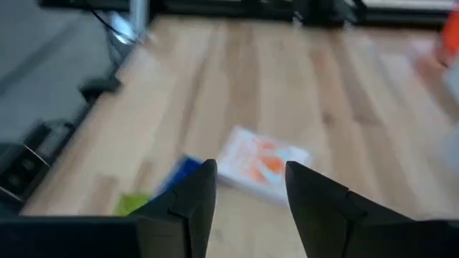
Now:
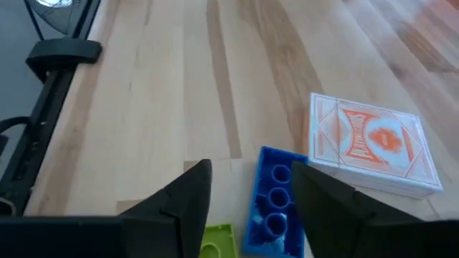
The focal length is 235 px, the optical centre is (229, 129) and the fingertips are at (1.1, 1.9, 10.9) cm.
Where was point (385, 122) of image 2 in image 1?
[278, 152]
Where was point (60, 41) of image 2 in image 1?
[99, 78]
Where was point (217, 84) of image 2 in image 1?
[184, 114]
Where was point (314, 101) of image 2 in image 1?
[235, 131]
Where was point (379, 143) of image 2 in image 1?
[266, 165]
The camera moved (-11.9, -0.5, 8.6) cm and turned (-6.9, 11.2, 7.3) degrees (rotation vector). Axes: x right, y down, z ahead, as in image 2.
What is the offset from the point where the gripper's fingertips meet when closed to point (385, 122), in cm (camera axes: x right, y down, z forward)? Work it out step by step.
Same point in image 1: (278, 152)
Lens distortion: small
Corrected for the turn = (278, 152) rotated by (6.9, -11.2, -7.3) degrees = (232, 120)
Disparity in x = 232 - 385 = -153 px
Pixels from centre = 232 - 229 = 3 px
Depth = (focal length * move right - pixels from centre * move ahead) / disparity = (235 * (-11.9) - 3 * 8.6) / (-153) = (-2796.5 - 25.8) / (-153) = -2822.3 / (-153) = 18.4 cm
Right of the camera = (x - centre x) * depth / focal length = (385 - 229) * 18.4 / 235 = 12.2 cm
Down from the camera = (y - centre y) * depth / focal length = (122 - 129) * 18.4 / 235 = -0.5 cm
From the fingertips = (right, down, depth) - fingertips = (12.2, -0.5, 18.4) - (1.1, 1.9, 10.9) = (11.1, -2.4, 7.5) cm
Between the fingers? no
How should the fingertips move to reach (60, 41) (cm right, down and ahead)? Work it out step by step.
Same point in image 1: (99, 78)
Lens distortion: small
Corrected for the turn = (99, 78) rotated by (6.9, -11.2, -7.3) degrees = (16, 61)
Disparity in x = 16 - 60 = -44 px
Pixels from centre = 16 - 229 = -213 px
Depth = (focal length * move right - pixels from centre * move ahead) / disparity = (235 * (-11.9) - (-213) * 8.6) / (-44) = (-2796.5 - (-1831.8)) / (-44) = -964.7 / (-44) = 21.9 cm
Right of the camera: about -16.0 cm
Down from the camera: about -8.3 cm
From the fingertips = (right, down, depth) - fingertips = (-16.0, -8.3, 21.9) - (1.1, 1.9, 10.9) = (-17.1, -10.2, 11.0) cm
Between the fingers? no
